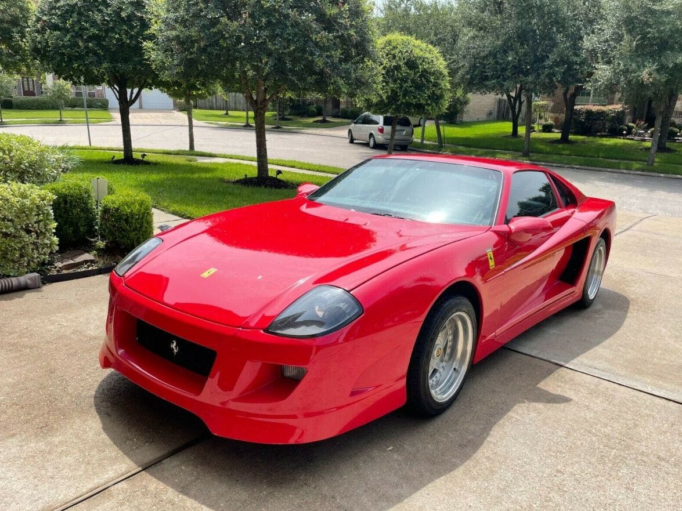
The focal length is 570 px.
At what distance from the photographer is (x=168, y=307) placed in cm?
272

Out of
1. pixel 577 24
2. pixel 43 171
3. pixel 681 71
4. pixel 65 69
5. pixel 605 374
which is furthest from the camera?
pixel 577 24

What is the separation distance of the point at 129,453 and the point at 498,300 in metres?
2.25

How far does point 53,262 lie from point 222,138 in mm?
21053

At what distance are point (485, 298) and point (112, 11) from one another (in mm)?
11895

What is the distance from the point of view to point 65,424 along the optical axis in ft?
9.56

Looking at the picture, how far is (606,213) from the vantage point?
16.9ft

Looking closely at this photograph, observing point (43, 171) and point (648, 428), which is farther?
point (43, 171)

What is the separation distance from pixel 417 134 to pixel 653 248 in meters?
24.1

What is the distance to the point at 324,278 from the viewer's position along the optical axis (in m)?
2.73

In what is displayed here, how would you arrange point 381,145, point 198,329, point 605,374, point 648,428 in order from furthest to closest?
point 381,145
point 605,374
point 648,428
point 198,329

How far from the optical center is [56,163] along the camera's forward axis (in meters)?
7.76

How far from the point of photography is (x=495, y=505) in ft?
8.15

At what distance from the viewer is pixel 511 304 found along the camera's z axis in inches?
147

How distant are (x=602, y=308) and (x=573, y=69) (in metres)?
18.3

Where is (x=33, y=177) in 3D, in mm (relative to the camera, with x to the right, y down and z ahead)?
(-3712, -938, 6879)

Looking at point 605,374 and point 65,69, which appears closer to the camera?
point 605,374

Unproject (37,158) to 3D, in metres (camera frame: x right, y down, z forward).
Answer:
(-3.67, -1.17, 6.90)

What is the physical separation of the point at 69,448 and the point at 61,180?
5.15 metres

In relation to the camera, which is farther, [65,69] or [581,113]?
[581,113]

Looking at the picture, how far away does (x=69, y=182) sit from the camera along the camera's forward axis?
6015 mm

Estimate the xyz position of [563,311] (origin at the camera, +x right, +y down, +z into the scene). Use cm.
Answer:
(202, 51, 515)

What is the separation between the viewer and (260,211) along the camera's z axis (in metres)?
3.99
